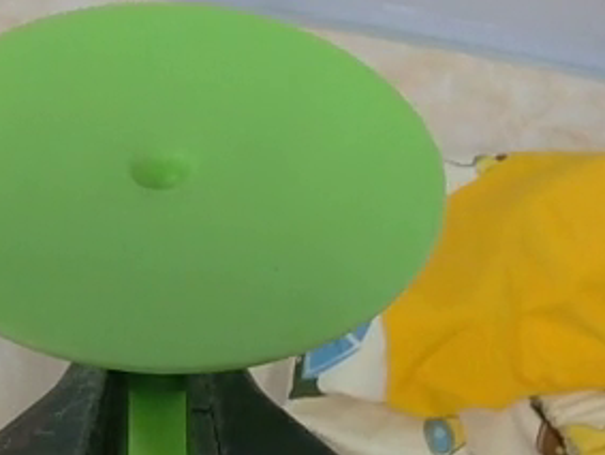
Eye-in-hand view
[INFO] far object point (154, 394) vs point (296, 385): point (296, 385)
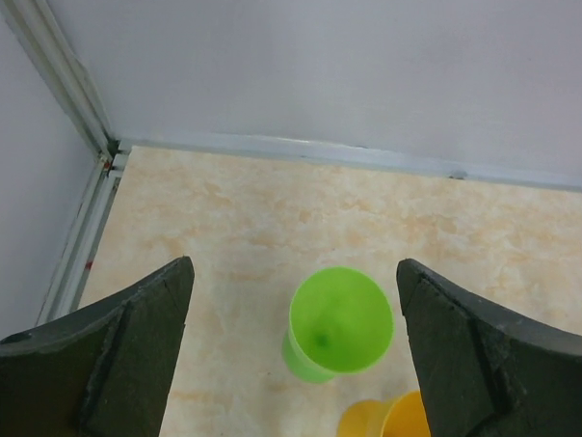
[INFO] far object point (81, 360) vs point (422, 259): point (422, 259)
